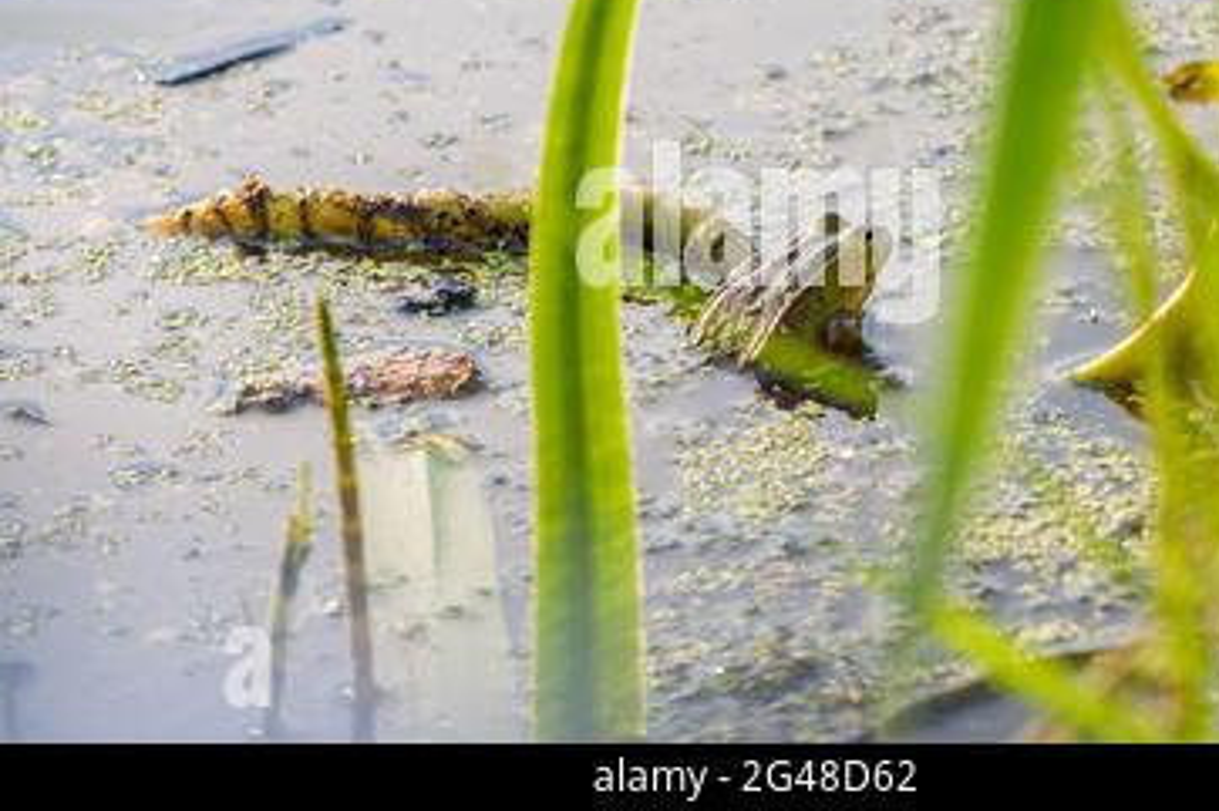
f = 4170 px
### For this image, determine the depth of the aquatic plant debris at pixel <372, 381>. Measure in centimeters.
~113.9 centimeters.

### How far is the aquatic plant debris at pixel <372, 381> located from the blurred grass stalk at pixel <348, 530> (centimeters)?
~22.3 centimeters.

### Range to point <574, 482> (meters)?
~0.863 meters.

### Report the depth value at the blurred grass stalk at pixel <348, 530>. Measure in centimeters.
~91.8 centimeters.

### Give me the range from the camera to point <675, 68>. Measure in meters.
~1.360 meters.

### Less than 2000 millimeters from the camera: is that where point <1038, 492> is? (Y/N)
Y.

